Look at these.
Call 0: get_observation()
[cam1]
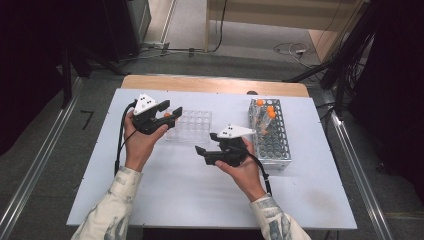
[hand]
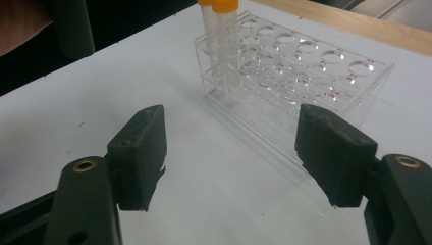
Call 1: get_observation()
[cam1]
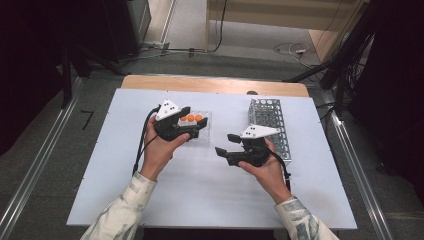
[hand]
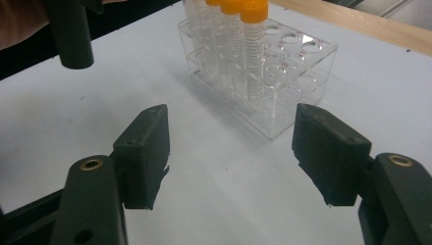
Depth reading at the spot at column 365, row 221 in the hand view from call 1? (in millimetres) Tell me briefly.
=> Looks like 69 millimetres.
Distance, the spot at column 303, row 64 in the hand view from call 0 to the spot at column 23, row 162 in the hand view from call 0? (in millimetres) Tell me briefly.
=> Around 304 millimetres.
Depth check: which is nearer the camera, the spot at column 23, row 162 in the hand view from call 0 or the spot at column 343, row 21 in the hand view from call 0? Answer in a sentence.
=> The spot at column 23, row 162 in the hand view from call 0 is the nearer one.
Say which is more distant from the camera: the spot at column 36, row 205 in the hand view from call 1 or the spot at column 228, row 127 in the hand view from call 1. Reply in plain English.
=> Farther: the spot at column 228, row 127 in the hand view from call 1
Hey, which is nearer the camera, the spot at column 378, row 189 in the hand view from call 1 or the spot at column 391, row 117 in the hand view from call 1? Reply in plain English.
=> The spot at column 378, row 189 in the hand view from call 1.
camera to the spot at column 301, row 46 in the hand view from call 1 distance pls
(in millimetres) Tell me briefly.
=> Estimated at 205 millimetres.
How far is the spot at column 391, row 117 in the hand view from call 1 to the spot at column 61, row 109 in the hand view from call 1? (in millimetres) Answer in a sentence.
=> The distance is about 399 millimetres.
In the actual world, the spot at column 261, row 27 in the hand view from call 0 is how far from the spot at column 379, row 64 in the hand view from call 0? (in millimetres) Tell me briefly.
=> About 112 millimetres.
